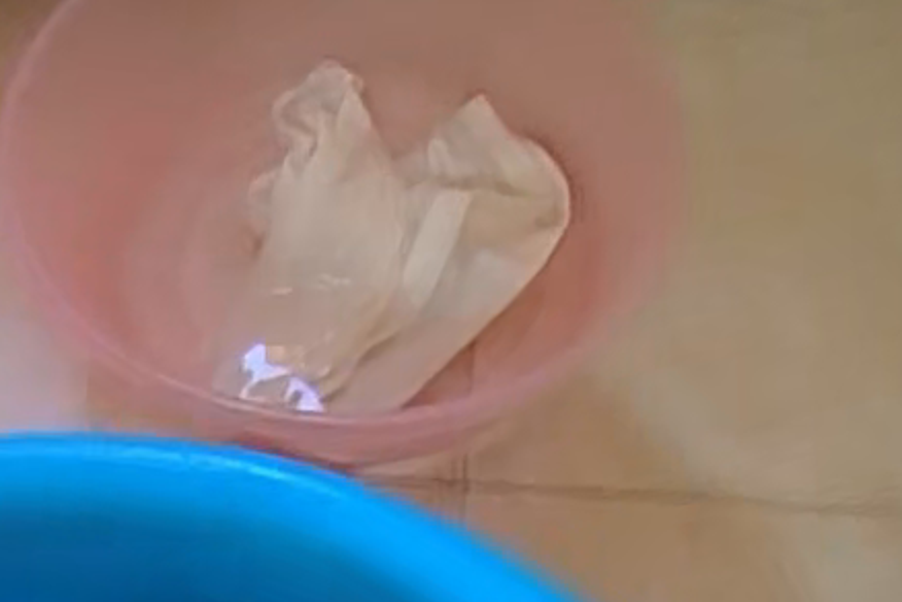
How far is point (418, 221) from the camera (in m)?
0.621
